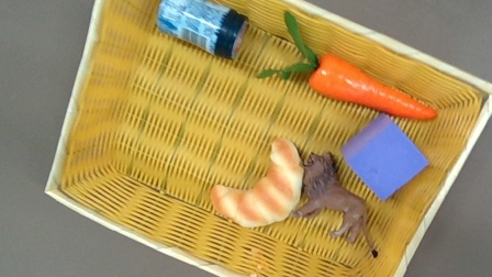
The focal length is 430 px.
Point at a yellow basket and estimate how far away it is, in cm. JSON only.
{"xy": [85, 122], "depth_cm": 44.5}
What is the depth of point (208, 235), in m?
0.49
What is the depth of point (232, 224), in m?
0.51
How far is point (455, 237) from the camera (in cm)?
51.5
